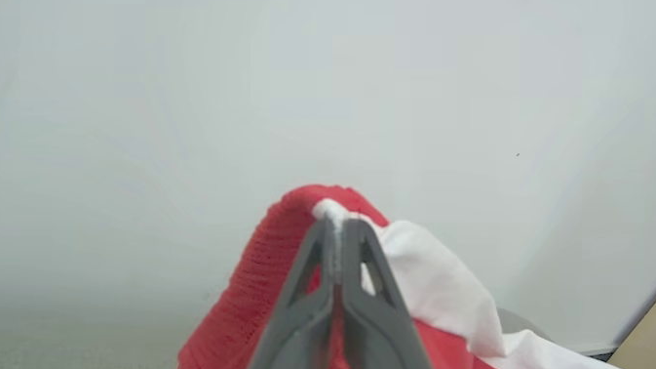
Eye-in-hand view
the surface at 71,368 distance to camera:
31.5 cm
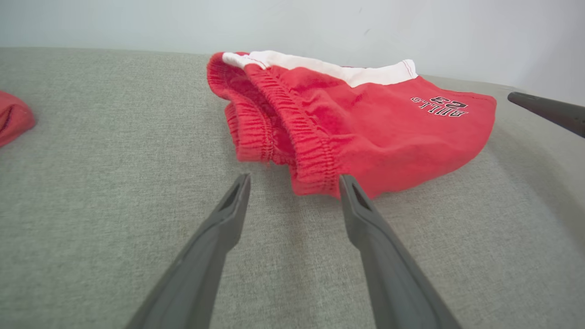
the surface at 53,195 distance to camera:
12.1 cm
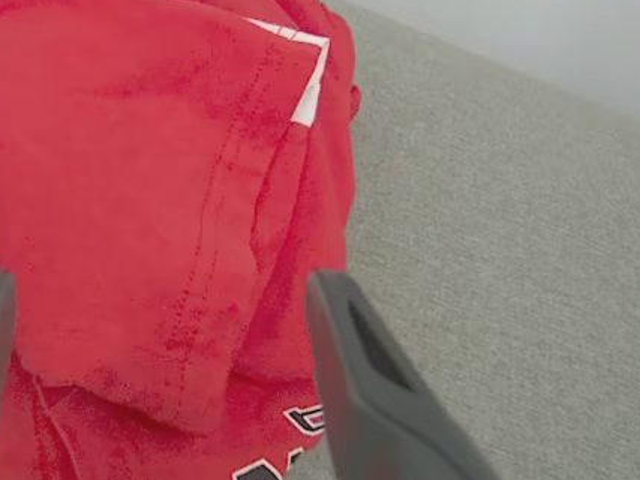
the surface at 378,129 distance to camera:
35.3 cm
